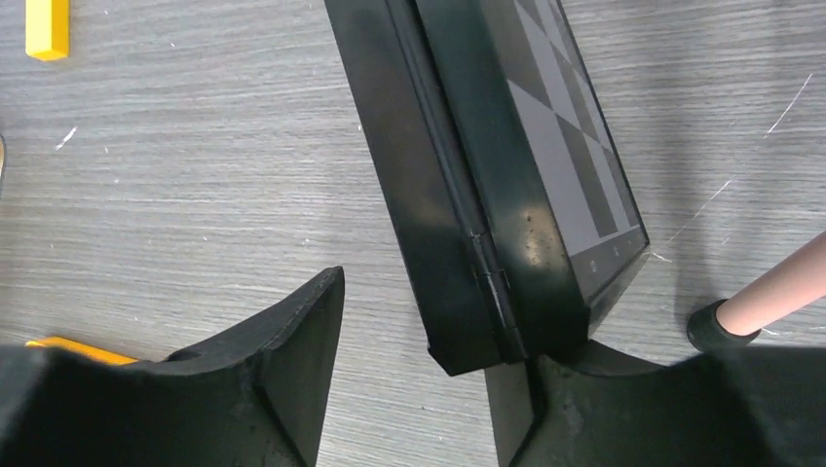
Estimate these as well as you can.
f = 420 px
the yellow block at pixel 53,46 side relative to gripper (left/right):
Left.
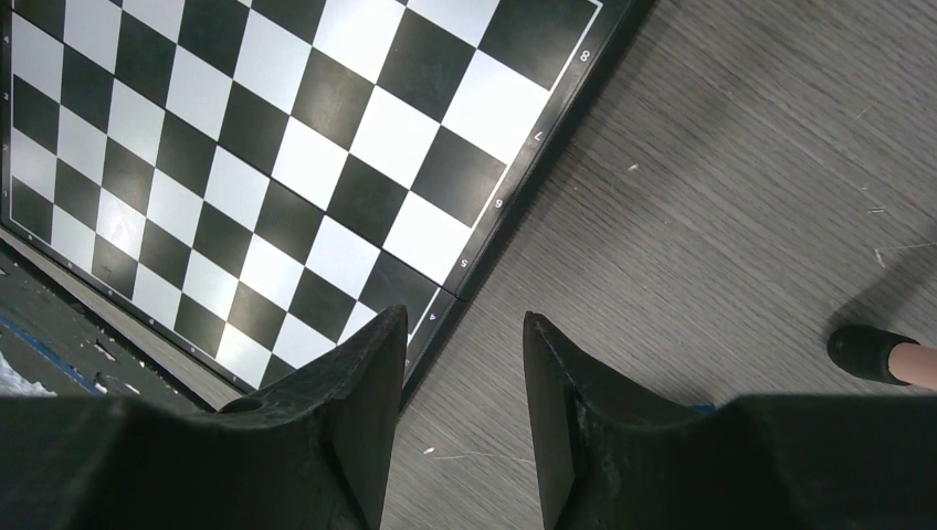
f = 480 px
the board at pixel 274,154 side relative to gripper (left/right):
Left.
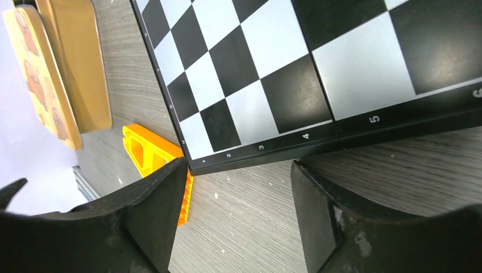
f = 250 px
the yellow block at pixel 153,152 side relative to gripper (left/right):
Left.
